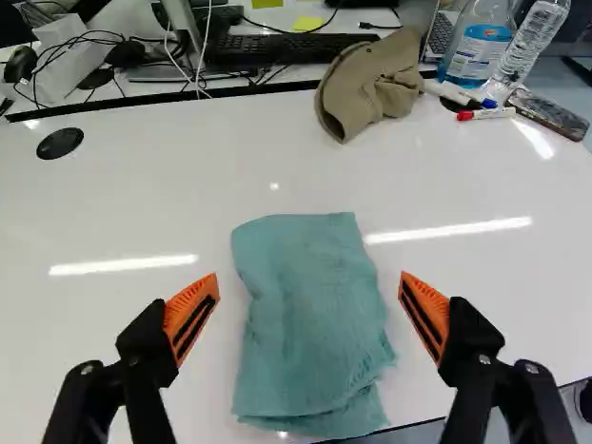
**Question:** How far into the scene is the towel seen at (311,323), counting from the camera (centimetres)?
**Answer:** 24.1

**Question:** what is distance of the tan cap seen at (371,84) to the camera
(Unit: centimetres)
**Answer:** 45.1

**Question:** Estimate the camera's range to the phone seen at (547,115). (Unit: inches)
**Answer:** 17.1

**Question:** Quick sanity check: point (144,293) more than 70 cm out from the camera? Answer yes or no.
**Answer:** no

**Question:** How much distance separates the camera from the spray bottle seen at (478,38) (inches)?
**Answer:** 16.7

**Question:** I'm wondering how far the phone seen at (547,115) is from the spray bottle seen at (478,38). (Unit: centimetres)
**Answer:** 21.4

